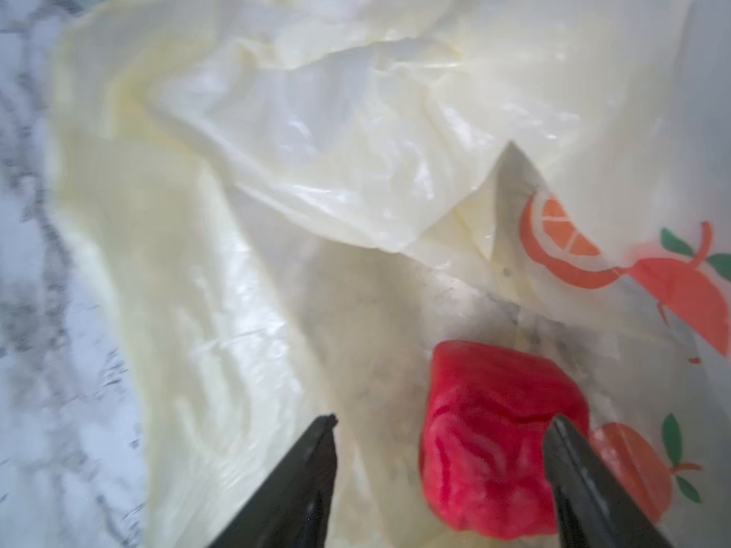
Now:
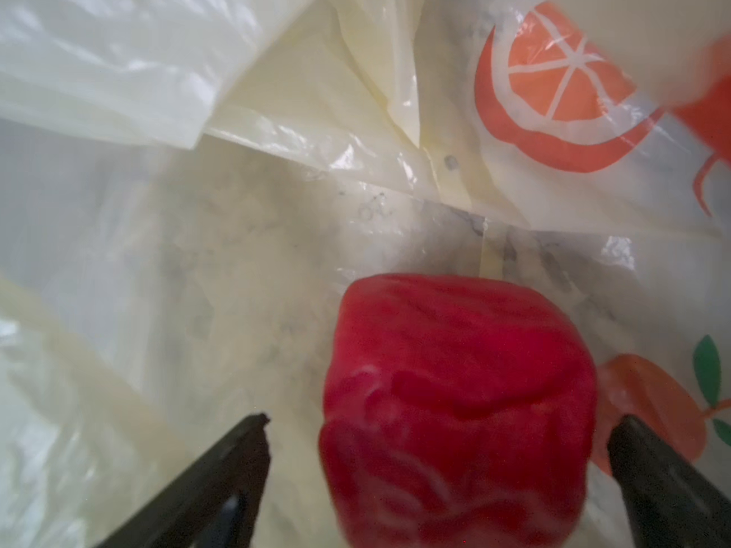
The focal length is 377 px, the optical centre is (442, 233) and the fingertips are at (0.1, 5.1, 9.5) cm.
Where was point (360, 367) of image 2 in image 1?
[456, 387]
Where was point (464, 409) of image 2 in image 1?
[515, 417]
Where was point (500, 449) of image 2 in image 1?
[532, 444]
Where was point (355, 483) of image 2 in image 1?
[448, 457]
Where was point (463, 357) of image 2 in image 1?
[516, 389]
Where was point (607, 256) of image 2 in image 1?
[602, 348]
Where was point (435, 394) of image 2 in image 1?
[500, 407]
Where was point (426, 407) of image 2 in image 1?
[495, 412]
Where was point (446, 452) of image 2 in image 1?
[504, 439]
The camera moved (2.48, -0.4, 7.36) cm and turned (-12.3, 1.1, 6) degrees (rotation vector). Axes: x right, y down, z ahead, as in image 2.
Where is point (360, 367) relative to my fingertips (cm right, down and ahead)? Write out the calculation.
Same point in image 1: (456, 387)
Lens distortion: small
Corrected for the turn = (456, 387) rotated by (12.3, -1.1, -6) degrees = (459, 297)
Disparity in x = 459 − 360 = 99 px
Pixels from centre = 459 − 442 = 17 px
Depth = (focal length × move right − pixels from centre × move ahead) ÷ disparity = (377 × 2.48 − 17 × 7.36) ÷ 99 = (934.96 − 125.12) ÷ 99 = 809.84 ÷ 99 = 8.2 cm
Right of the camera ≈ -1.8 cm
Down from the camera ≈ 2.7 cm
From the fingertips = (right, down, depth) − fingertips = (-1.8, 2.7, 8.2) − (0.1, 5.1, 9.5) = (-1.9, -2.4, -1.3) cm
Would the fingertips close on that exact spot? no
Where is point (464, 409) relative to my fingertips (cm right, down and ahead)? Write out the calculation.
Same point in image 1: (515, 417)
Lens distortion: small, but non-square pixels can throw off triangulation
Estimated depth ≈ 8.4 cm
Right of the camera ≈ 0.5 cm
Down from the camera ≈ 3.6 cm
From the fingertips = (right, down, depth) − fingertips = (0.5, 3.6, 8.4) − (0.1, 5.1, 9.5) = (0.4, -1.5, -1.1) cm
Would the fingertips close on that exact spot? maybe
